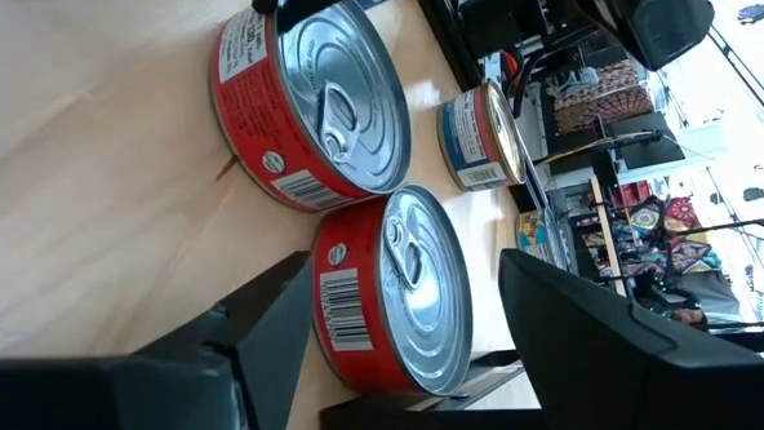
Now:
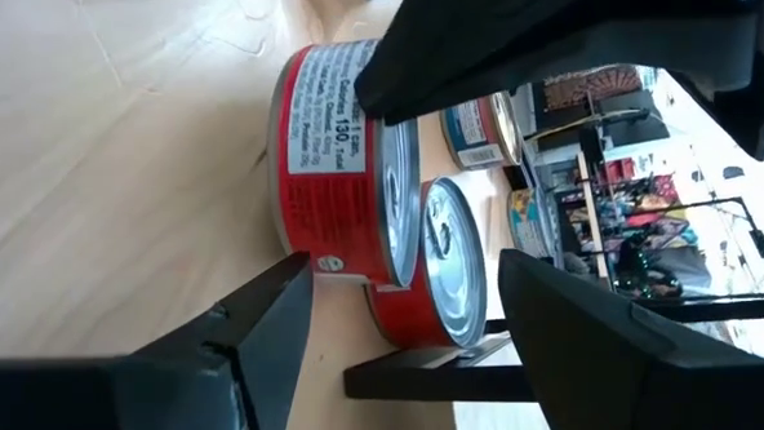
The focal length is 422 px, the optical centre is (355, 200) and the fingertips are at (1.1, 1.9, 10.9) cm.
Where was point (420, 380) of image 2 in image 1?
[402, 421]
